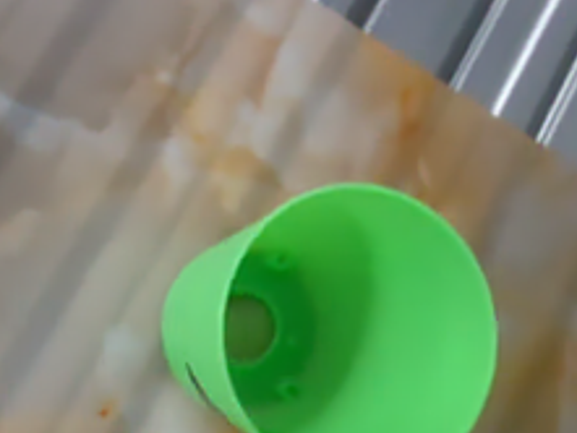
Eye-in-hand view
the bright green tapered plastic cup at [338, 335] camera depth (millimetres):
378
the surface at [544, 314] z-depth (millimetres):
423
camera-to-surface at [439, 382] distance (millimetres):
322
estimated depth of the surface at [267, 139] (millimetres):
391
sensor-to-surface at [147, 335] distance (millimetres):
371
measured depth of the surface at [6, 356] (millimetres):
354
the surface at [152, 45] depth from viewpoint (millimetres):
379
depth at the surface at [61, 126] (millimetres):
366
